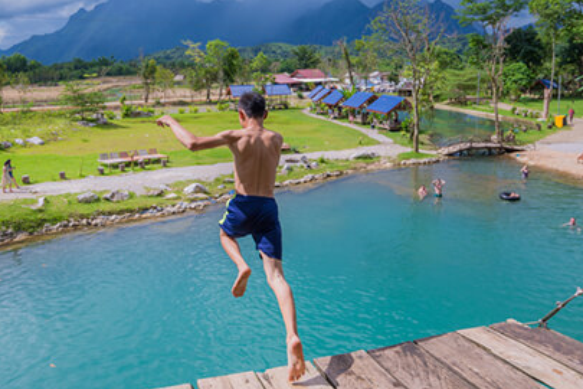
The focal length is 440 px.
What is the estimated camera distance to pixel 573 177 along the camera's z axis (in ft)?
82.0

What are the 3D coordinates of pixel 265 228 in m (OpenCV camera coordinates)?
(-0.29, 0.34, 4.67)

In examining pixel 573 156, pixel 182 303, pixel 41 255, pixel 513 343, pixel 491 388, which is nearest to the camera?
pixel 491 388

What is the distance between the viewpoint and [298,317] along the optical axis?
1228cm

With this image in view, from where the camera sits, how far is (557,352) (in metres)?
4.68

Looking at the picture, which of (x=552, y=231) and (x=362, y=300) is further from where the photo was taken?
(x=552, y=231)

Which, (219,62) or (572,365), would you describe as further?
(219,62)

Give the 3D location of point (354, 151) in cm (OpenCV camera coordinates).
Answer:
(426, -303, 3103)

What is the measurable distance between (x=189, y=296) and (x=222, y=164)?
1408cm

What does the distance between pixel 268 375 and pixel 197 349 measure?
7.68 metres

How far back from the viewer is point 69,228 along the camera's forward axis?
1779 centimetres

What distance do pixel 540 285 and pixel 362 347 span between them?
20.1 ft

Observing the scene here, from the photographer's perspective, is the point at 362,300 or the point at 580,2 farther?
the point at 580,2

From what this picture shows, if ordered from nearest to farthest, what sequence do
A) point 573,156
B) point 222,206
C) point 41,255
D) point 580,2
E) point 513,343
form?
1. point 513,343
2. point 41,255
3. point 222,206
4. point 573,156
5. point 580,2

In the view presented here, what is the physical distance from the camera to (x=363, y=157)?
96.4 ft

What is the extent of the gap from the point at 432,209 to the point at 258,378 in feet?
58.3

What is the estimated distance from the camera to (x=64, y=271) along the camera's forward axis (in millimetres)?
14386

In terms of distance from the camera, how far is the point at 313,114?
5531 cm

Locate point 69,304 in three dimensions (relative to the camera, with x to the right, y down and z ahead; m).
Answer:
(-6.51, 3.20, 12.64)

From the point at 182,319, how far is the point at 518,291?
31.6ft

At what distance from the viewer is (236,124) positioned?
43.4m

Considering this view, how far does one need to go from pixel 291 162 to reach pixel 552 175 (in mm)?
14310

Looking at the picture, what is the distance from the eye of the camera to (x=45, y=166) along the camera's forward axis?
24.8 meters
